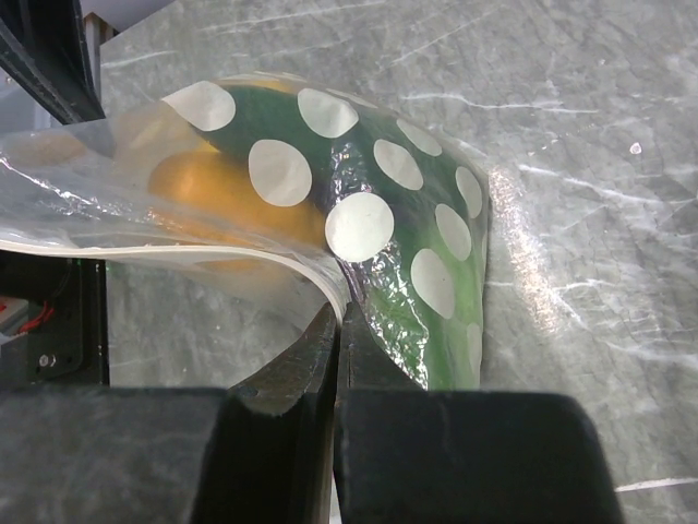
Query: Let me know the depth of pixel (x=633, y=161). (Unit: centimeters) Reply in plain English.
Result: Somewhere near 25.6 cm.
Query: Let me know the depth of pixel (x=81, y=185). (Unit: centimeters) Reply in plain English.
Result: Somewhere near 13.5 cm.
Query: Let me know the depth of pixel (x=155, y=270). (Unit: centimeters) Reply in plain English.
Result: Somewhere near 37.4 cm.
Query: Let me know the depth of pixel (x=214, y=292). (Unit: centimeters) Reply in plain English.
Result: Somewhere near 34.5 cm.
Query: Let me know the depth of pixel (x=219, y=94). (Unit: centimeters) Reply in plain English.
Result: Somewhere near 16.8 cm.
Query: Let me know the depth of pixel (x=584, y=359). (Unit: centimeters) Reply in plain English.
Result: Somewhere near 24.2 cm.
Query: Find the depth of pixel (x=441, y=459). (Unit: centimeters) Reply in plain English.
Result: Its depth is about 3.0 cm.
